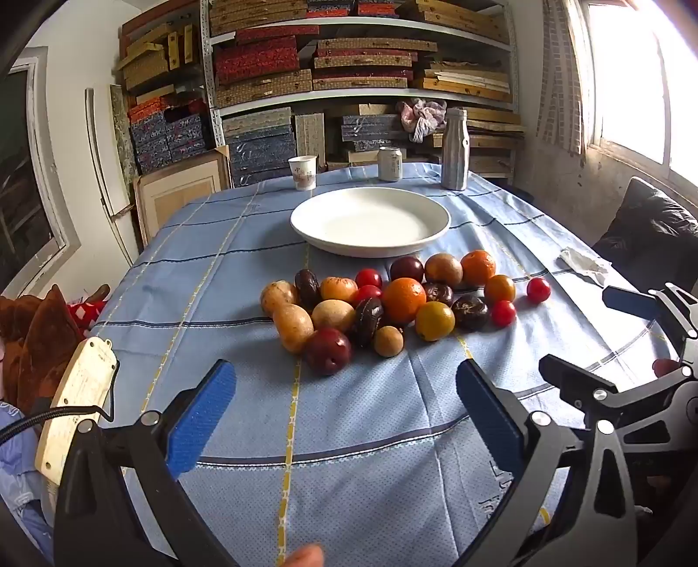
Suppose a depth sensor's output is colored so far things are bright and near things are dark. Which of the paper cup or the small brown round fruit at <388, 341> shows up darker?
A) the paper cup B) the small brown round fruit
B

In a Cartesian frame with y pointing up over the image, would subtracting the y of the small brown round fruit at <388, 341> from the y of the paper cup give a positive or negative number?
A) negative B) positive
B

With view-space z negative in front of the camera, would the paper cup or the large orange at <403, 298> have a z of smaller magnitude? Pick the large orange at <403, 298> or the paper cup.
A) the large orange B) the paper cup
A

